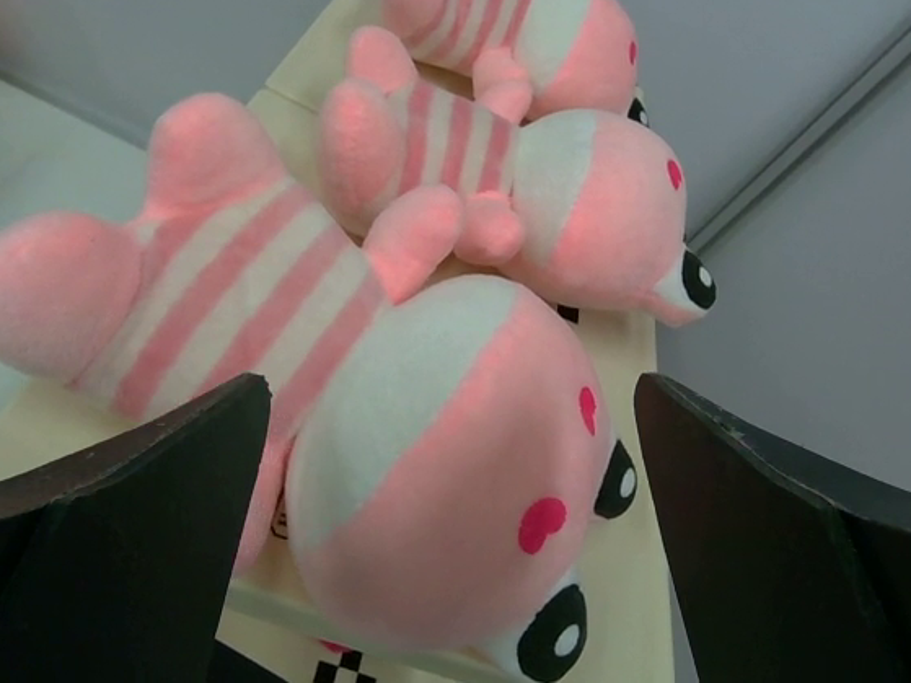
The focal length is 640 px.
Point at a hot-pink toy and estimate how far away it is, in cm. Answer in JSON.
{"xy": [445, 455], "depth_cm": 16.1}
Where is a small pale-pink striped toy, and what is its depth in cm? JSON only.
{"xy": [551, 38], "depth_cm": 37.3}
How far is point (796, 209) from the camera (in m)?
0.659
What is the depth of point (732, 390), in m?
0.634
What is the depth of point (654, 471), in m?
0.134
